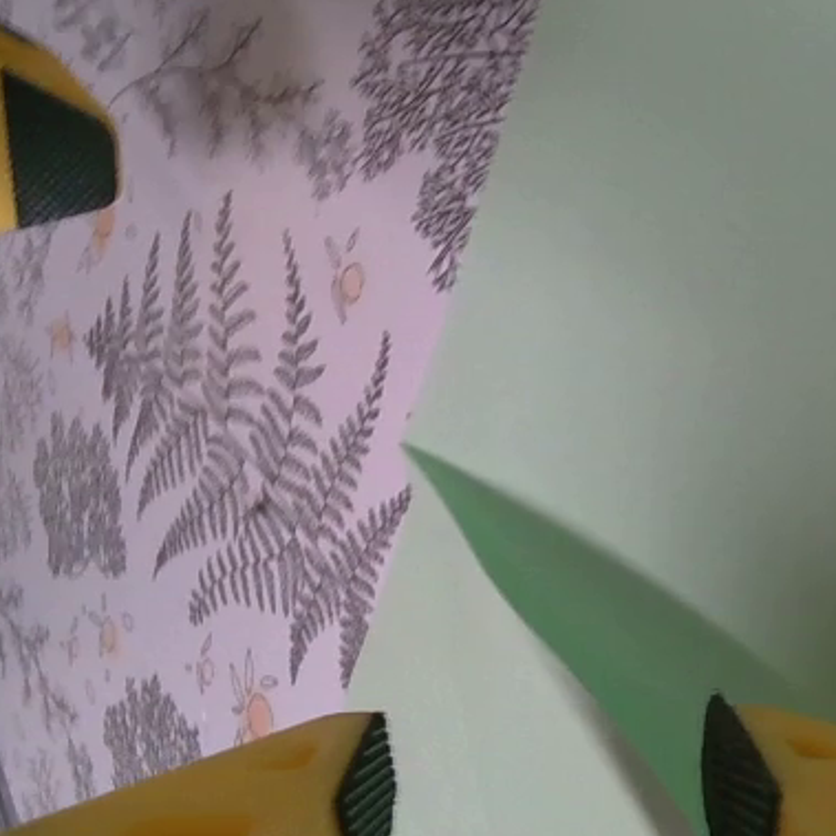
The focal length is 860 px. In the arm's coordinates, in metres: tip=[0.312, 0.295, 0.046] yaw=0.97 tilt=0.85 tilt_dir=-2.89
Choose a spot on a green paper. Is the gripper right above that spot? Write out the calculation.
Green paper: pixel (649, 658)
Going straight down, the gripper lands at: (709, 691)
Error right in the image ~ -0.010 m
Error up in the image ~ 0.004 m
Image right, in the arm's axes = (cos(yaw), sin(yaw)) = (cos(0.97), sin(0.97)) = (0.565, 0.825)
Image up, in the arm's axes = (-sin(yaw), cos(yaw)) = (-0.825, 0.565)
Move = error right * image right + error up * image up = -0.010 * (0.565, 0.825) + 0.004 * (-0.825, 0.565) = (-0.009, -0.006) m
New position = tip + move = (0.312, 0.295) + (-0.009, -0.006) = (0.303, 0.289) m
Length of the move = sqrt((-0.009)**2 + (-0.006)**2) = 0.011 m
Lined up (within 0.02 m)? 0.011 < 0.02, so yes
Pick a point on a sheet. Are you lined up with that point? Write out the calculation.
Sheet: pixel (148, 400)
Going straight down, the gripper lands at: (709, 691)
Error right in the image ~ -0.168 m
Error up in the image ~ 0.054 m
Image right, in the arm's axes = (cos(yaw), sin(yaw)) = (cos(0.97), sin(0.97)) = (0.565, 0.825)
Image up, in the arm's axes = (-sin(yaw), cos(yaw)) = (-0.825, 0.565)
Move = error right * image right + error up * image up = -0.168 * (0.565, 0.825) + 0.054 * (-0.825, 0.565) = (-0.139, -0.108) m
New position = tip + move = (0.312, 0.295) + (-0.139, -0.108) = (0.173, 0.187) m
Length of the move = sqrt((-0.139)**2 + (-0.108)**2) = 0.176 m
Lined up (within 0.02 m)? 0.176 >= 0.02, so no
